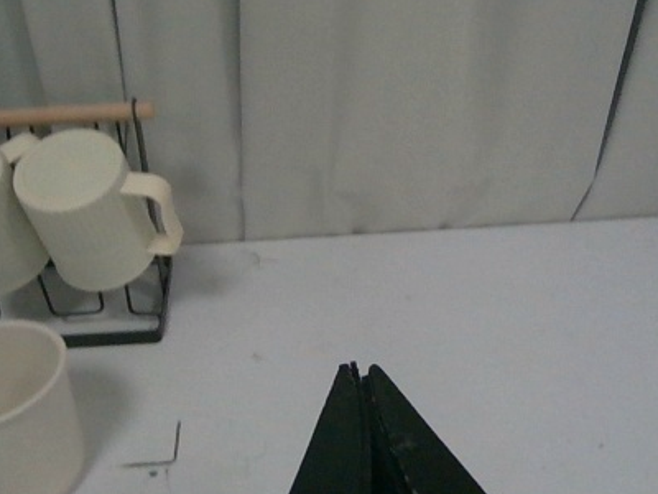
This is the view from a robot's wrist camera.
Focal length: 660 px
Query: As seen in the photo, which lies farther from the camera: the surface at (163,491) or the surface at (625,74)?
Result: the surface at (625,74)
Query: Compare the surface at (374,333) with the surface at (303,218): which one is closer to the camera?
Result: the surface at (374,333)
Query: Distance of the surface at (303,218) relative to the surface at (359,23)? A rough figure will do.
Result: 19 cm
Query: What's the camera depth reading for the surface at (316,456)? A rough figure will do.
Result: 8 cm
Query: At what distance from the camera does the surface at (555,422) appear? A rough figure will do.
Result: 46 cm
